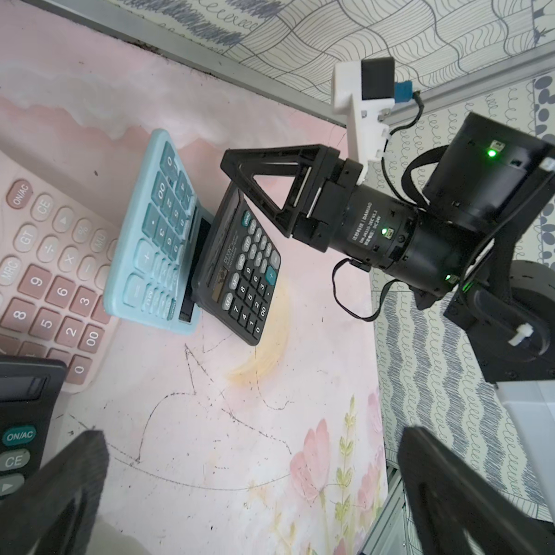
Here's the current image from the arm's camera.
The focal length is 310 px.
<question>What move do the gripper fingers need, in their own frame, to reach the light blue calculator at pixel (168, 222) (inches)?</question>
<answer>2.5 inches to the left, 0.5 inches up, 6.2 inches forward</answer>
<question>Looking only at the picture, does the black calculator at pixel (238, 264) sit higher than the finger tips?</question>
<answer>yes</answer>
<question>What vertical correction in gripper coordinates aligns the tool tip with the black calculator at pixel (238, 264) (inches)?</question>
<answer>2.0 inches down</answer>
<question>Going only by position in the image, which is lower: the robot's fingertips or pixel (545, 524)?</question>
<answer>pixel (545, 524)</answer>
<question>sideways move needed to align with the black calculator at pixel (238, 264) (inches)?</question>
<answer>0.6 inches to the left</answer>
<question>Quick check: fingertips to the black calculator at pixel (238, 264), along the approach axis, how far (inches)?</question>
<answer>8.9 inches</answer>
